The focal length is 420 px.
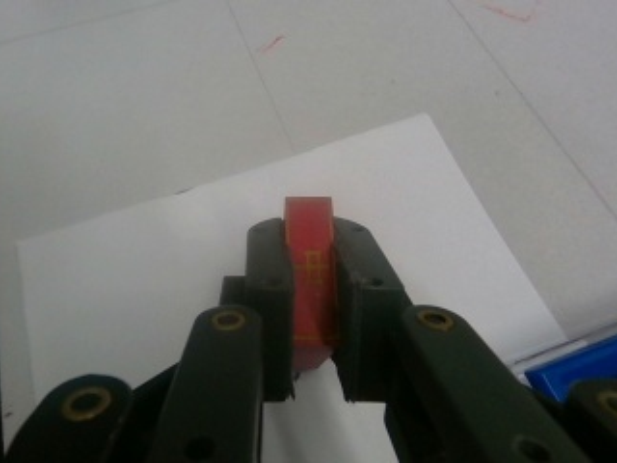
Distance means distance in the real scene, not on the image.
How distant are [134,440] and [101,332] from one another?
0.073 meters

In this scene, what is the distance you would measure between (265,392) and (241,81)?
0.407ft

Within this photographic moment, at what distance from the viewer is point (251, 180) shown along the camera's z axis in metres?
0.143

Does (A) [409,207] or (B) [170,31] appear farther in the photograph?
(B) [170,31]

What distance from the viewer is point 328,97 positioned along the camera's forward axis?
0.533 ft

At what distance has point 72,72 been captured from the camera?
0.523 feet

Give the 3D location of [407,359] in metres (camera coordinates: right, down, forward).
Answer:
(0.015, 0.020, 0.067)

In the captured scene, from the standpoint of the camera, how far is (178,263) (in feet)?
0.423

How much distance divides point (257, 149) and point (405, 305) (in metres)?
0.092

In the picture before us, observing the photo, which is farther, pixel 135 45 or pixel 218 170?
pixel 135 45

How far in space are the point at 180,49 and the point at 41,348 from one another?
0.408 feet

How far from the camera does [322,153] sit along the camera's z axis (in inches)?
5.91

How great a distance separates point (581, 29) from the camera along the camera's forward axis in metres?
0.186

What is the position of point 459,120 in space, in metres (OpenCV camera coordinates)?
(0.056, -0.041, 0.161)

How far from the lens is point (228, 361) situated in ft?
0.197

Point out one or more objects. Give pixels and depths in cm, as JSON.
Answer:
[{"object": "small red rectangular block", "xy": [313, 280], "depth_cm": 9.1}]

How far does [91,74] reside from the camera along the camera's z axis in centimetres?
16.0
